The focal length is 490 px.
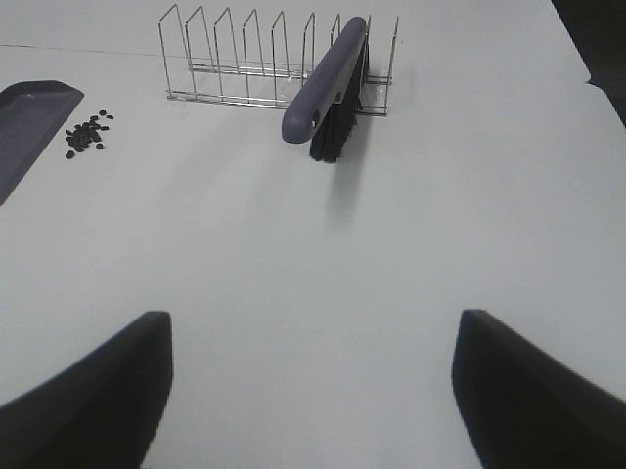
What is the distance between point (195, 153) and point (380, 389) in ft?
1.146

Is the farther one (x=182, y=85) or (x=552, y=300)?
(x=182, y=85)

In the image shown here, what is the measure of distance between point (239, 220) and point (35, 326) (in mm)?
201

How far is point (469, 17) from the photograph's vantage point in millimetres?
848

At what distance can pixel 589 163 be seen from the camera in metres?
0.570

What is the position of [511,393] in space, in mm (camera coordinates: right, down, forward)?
(37, 33, 93)

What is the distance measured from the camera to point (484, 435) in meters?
0.104

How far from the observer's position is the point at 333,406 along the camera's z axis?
368mm

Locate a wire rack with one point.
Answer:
(255, 59)

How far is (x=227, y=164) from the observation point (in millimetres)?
567

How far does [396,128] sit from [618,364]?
352 mm

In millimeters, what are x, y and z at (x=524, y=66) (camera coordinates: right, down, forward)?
(313, -223, 730)

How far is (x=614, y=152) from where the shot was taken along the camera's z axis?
1.915 ft

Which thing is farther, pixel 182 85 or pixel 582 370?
pixel 182 85

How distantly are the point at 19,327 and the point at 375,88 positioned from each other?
510 mm

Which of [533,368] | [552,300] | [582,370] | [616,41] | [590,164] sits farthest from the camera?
[616,41]

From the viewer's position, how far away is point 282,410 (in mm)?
365

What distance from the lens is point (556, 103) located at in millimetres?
660
